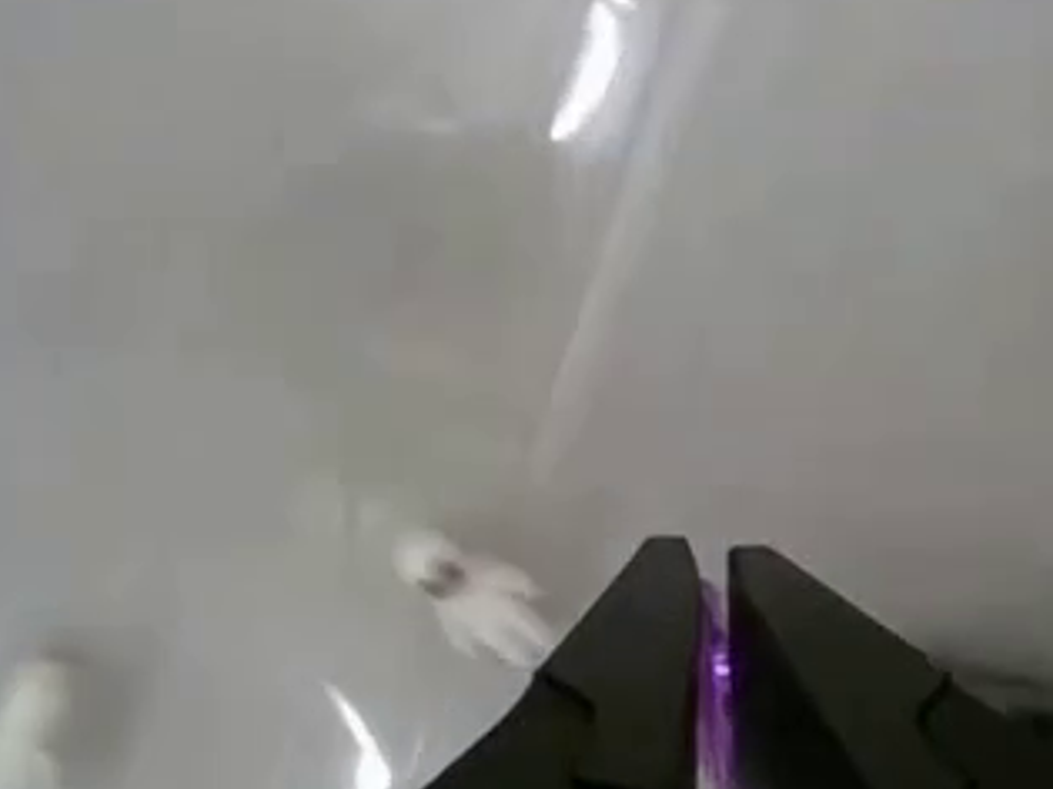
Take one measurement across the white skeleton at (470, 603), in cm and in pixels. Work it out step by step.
True size ≈ 2.0 cm
Edges: (454, 642), (491, 556)
Size in the image = √((491 − 454)² + (642 − 556)²) = 94 px
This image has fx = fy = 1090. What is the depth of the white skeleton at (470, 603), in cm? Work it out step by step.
Distance = focal length × true size / size in the image = 1090 × 2.0 / 94 = 23.2 cm
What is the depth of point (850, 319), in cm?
23.5
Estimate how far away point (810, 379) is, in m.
0.237
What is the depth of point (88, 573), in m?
0.203
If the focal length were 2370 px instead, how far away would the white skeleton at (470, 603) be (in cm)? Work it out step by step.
Distance = focal length × true size / size in the image = 2370 × 2.0 / 94 = 50.4 cm
